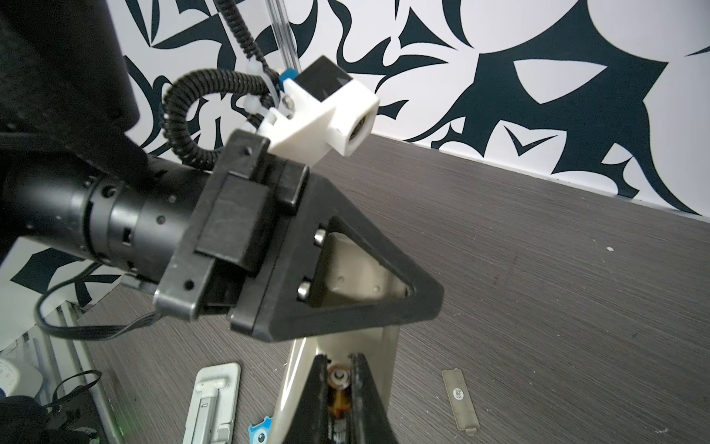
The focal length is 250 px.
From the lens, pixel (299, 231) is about 10.1 cm away.
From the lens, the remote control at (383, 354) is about 11.3 cm away.
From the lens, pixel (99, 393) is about 38.3 cm away.
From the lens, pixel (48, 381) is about 41.6 cm away.
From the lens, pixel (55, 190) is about 10.4 cm away.
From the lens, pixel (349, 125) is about 14.3 cm away.
